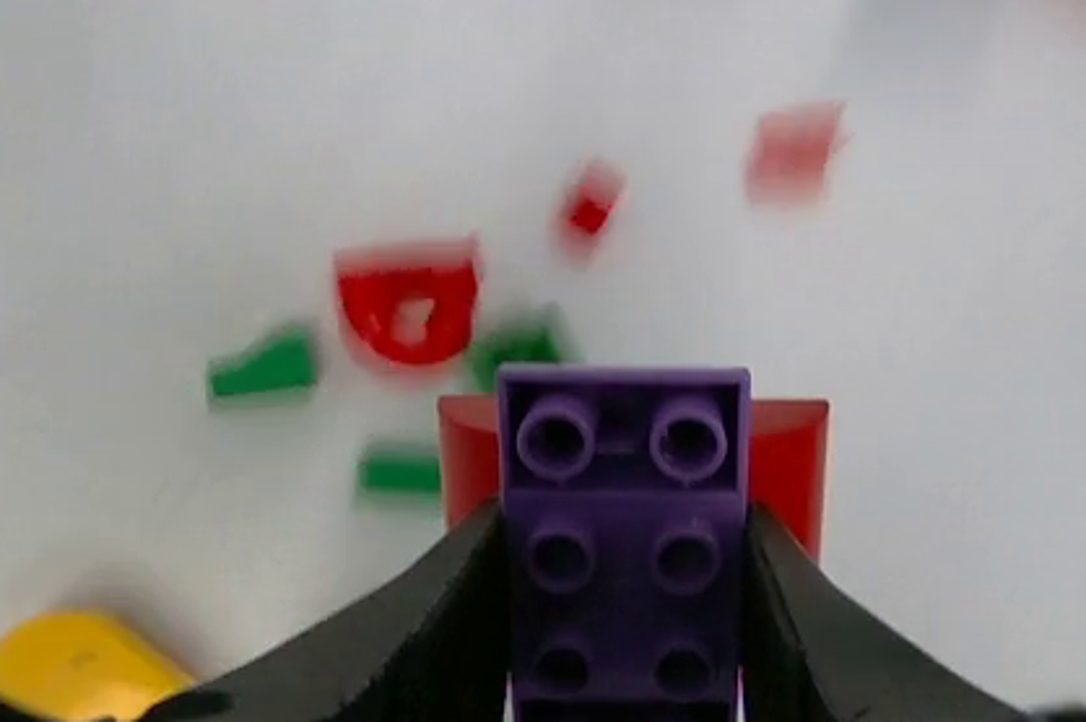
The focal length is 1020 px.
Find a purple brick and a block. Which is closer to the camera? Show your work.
Purple brick: pixel (622, 458), depth ≈ 13.2 cm
Block: pixel (281, 364), depth ≈ 34.1 cm
Compare the depths: 13.2 < 34.1
Closer to the camera: purple brick
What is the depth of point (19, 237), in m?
0.324
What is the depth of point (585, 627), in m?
0.132
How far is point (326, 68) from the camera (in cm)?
38.6
